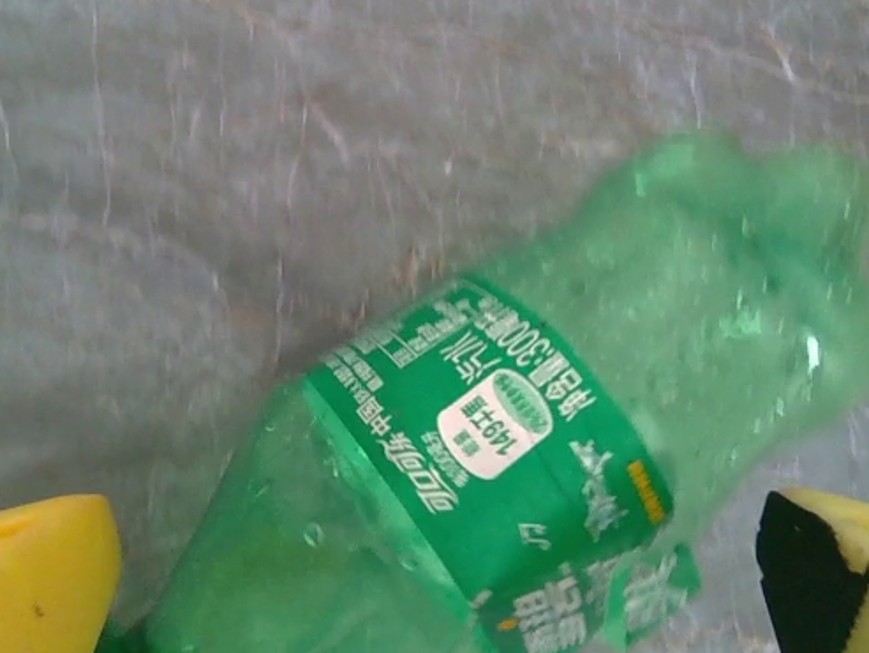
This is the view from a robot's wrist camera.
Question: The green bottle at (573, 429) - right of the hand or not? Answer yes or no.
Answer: yes

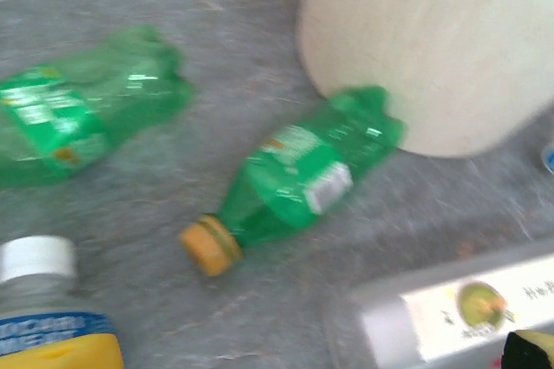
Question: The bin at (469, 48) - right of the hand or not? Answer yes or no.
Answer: yes

